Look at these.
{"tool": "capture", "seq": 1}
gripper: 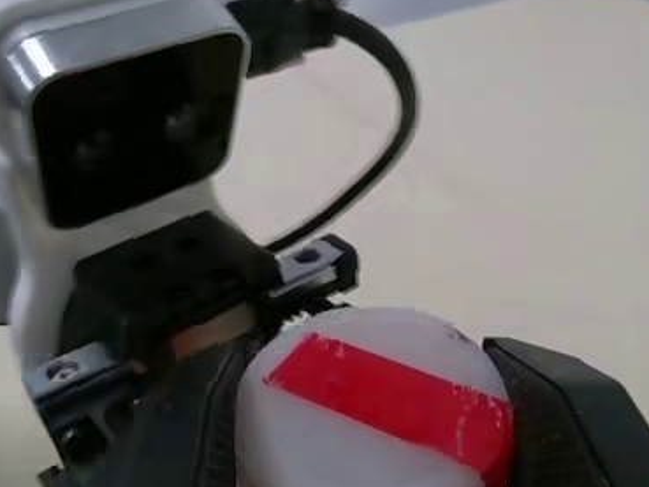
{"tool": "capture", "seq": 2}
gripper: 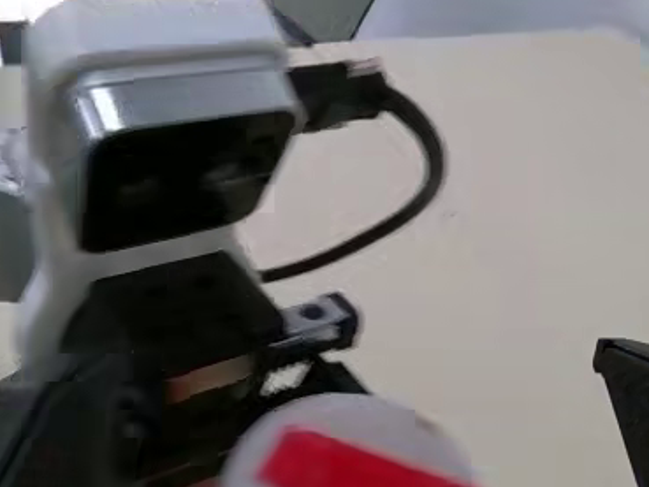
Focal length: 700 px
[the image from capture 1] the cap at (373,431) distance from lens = 8.2 cm
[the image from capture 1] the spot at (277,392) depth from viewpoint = 8.6 cm
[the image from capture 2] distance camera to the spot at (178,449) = 15.4 cm
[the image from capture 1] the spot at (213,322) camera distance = 13.9 cm
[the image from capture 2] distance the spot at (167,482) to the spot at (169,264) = 4.9 cm
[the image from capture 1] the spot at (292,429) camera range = 8.3 cm
